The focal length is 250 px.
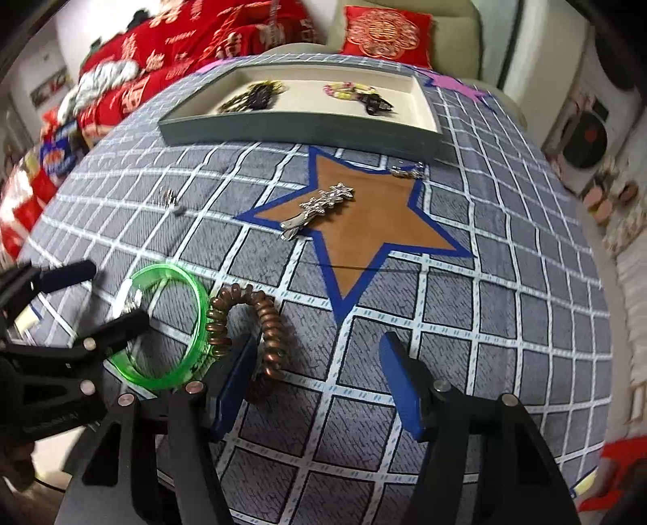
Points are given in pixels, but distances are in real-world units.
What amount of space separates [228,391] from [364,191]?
6.22 inches

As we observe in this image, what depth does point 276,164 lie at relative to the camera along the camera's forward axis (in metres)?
0.19

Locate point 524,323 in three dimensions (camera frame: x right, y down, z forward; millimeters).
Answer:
(141, 32, 124)

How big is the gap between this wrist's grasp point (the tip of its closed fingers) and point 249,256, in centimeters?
6.8

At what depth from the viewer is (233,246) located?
0.504ft

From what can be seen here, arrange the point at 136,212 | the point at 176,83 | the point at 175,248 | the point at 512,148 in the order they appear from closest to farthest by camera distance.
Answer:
the point at 175,248
the point at 136,212
the point at 512,148
the point at 176,83

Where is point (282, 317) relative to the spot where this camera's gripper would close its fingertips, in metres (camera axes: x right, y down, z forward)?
(-0.020, -0.014, 0.003)

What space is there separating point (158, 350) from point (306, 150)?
195 millimetres

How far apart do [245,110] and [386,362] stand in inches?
11.79

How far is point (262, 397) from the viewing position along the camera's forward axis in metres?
0.11

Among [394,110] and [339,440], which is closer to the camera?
[339,440]

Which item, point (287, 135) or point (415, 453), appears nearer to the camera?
point (415, 453)

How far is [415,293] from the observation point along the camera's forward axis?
5.38 inches

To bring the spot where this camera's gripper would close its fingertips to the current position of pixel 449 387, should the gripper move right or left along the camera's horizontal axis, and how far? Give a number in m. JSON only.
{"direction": "right", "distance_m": 0.045}

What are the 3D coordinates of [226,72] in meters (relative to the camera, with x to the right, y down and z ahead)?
(-0.142, -0.318, 0.273)

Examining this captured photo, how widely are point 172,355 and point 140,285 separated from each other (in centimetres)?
5.5

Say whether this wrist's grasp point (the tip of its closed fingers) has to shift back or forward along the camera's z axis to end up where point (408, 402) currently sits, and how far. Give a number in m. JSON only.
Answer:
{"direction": "back", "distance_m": 0.055}

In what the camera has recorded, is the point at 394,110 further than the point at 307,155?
Yes

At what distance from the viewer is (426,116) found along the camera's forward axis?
0.684 feet

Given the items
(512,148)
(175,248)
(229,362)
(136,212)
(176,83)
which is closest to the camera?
(229,362)

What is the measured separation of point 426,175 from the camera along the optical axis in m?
0.19

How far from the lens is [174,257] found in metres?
0.15

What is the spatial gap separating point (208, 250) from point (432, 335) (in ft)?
0.48

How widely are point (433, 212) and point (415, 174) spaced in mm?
42

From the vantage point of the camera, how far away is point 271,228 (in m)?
0.16

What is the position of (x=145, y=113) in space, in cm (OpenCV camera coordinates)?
(-31.6, -29.9, 30.1)

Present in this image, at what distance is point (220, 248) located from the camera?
153 millimetres
